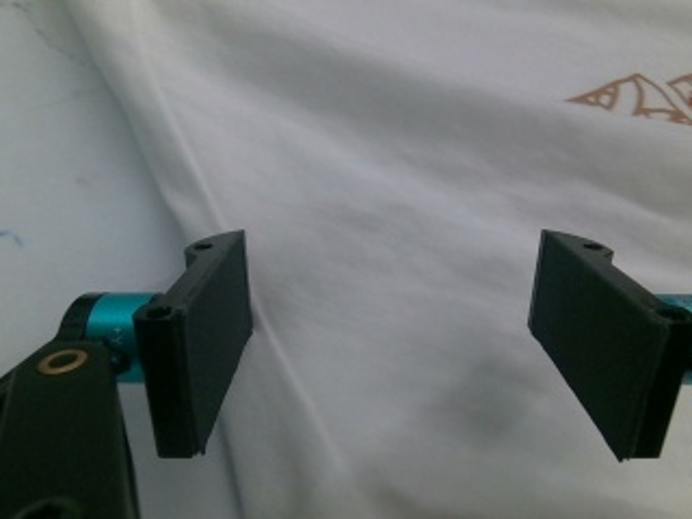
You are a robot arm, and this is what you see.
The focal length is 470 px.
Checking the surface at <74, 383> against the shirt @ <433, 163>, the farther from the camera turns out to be the shirt @ <433, 163>.
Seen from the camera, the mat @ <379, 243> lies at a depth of 12.5 centimetres.
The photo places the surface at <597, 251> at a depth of 8.8 centimetres.
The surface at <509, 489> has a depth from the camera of 10.0 centimetres.
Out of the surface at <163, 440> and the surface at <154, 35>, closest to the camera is the surface at <163, 440>.
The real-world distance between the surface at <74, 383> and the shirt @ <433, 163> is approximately 11.1 centimetres.
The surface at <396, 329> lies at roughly 11.4 centimetres from the camera.
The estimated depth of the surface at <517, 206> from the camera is 13.9 centimetres.
